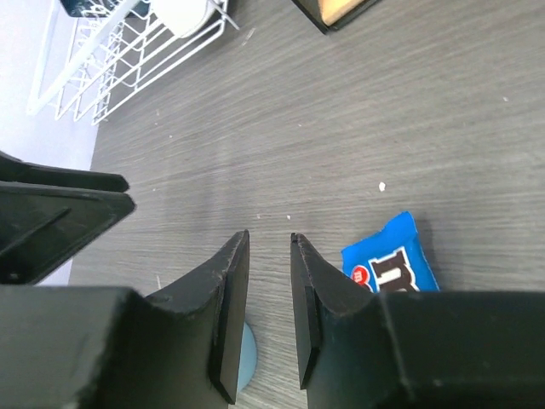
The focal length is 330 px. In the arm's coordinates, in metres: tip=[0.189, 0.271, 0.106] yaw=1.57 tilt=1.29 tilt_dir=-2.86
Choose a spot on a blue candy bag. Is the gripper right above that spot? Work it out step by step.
Blue candy bag: pixel (387, 262)
Going straight down, the gripper lands at: (358, 261)
Offset right in the picture ≈ 0.021 m
Offset up in the picture ≈ -0.003 m
Picture right, in the arm's axes = (cos(yaw), sin(yaw)) = (cos(1.57), sin(1.57)) = (0.001, 1.000)
Picture up, in the arm's axes = (-sin(yaw), cos(yaw)) = (-1.000, 0.001)
Move = offset right * picture right + offset up * picture up = 0.021 * (0.001, 1.000) + (-0.003) * (-1.000, 0.001) = (0.003, 0.021) m
Target = tip + move = (0.189, 0.271) + (0.003, 0.021) = (0.192, 0.292) m
Length of the move = sqrt(0.003^2 + 0.021^2) = 0.021 m
Lined up (within 0.02 m)? 0.021 >= 0.02, so no
